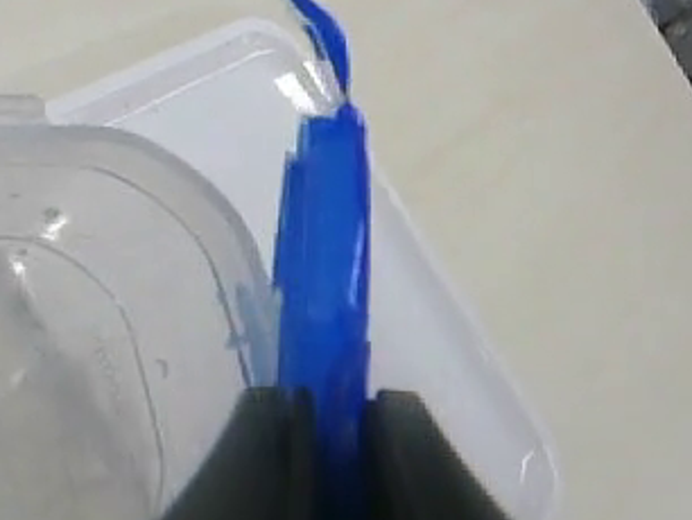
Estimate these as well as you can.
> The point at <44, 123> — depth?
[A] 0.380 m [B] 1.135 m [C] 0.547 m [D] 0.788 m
[A]
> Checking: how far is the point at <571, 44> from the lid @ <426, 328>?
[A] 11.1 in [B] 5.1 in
[A]
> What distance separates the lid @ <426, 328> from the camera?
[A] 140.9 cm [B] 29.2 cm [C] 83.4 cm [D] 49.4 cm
[D]
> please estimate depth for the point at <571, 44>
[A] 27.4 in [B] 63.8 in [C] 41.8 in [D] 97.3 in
[A]
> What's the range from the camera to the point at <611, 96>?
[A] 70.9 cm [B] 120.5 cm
[A]
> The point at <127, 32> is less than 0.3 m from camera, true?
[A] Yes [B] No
[B]
